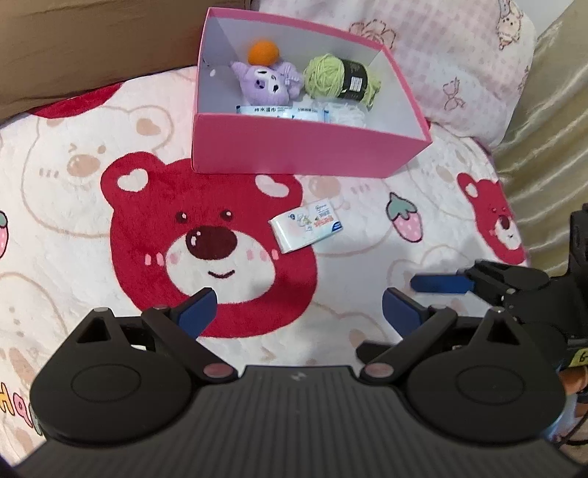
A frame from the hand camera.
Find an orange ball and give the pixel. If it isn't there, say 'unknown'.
(262,52)
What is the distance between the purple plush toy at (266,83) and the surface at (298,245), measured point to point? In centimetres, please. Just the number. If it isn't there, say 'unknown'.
22
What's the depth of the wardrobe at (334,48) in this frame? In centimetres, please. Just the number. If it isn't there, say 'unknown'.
unknown
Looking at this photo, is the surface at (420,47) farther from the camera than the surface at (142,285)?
Yep.
